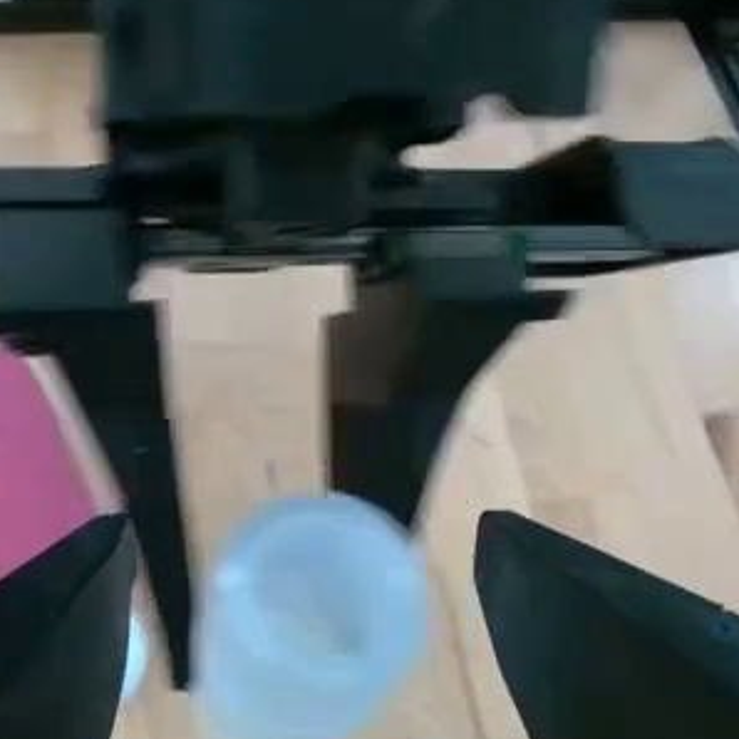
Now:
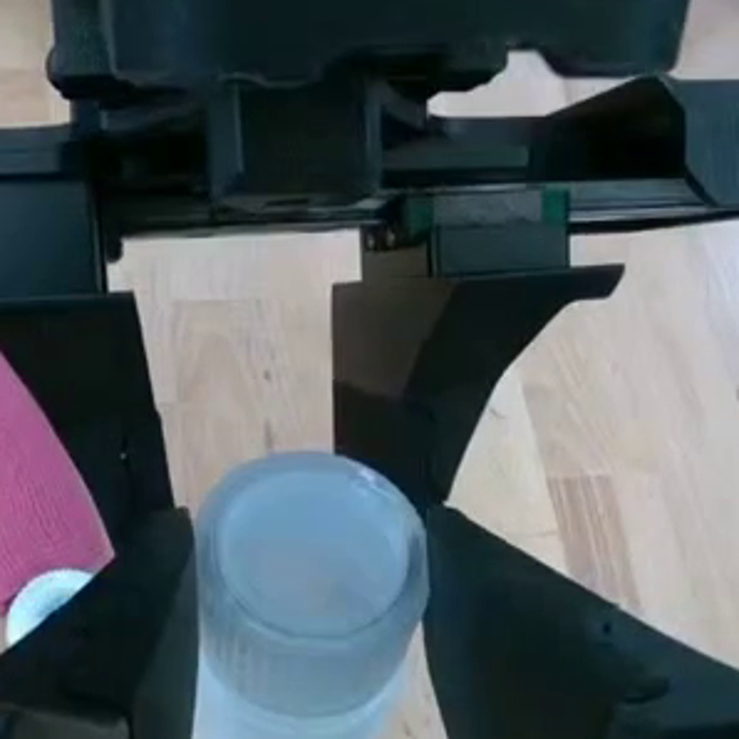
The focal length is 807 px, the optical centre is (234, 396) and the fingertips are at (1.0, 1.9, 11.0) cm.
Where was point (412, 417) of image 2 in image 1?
[395, 423]
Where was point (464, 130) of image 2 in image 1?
[435, 180]
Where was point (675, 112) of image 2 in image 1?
[614, 169]
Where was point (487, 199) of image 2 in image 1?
[456, 237]
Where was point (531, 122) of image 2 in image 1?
[494, 174]
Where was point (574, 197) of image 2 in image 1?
[531, 238]
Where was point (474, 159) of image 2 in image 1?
[447, 202]
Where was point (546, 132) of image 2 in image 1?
[507, 183]
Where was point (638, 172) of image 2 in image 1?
[585, 219]
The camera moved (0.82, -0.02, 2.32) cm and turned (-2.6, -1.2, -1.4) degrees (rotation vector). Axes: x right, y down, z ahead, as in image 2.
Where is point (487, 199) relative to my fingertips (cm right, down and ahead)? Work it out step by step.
Match in image 1: (456, 237)
Lens distortion: small
Without the rotation = (456, 237) rotated by (2.6, 1.2, 1.4) degrees = (481, 203)
Parallax in x = 481 - 487 = -6 px, too small to triangulate
Depth ≈ 11.9 cm
Right of the camera = (x - centre x) * depth / focal length = (487 - 234) * 11.9 / 807 = 3.7 cm
Down from the camera = (y - centre y) * depth / focal length = (199 - 396) * 11.9 / 807 = -2.9 cm
From the fingertips = (right, down, depth) - fingertips = (3.7, -2.9, 11.9) - (1.0, 1.9, 11.0) = (2.7, -4.8, 0.9) cm
If I closed now, would that point be between the fingertips? no
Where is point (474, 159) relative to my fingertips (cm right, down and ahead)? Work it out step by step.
Match in image 1: (447, 202)
Lens distortion: small
Without the rotation = (447, 202) rotated by (2.6, 1.2, 1.4) degrees = (473, 167)
Parallax in y = 167 - 159 = 8 px, too small to triangulate
Depth ≈ 12.3 cm
Right of the camera = (x - centre x) * depth / focal length = (474 - 234) * 12.3 / 807 = 3.7 cm
Down from the camera = (y - centre y) * depth / focal length = (159 - 396) * 12.3 / 807 = -3.6 cm
From the fingertips = (right, down, depth) - fingertips = (3.7, -3.6, 12.3) - (1.0, 1.9, 11.0) = (2.7, -5.5, 1.3) cm
If I closed now, would that point be between the fingertips? no
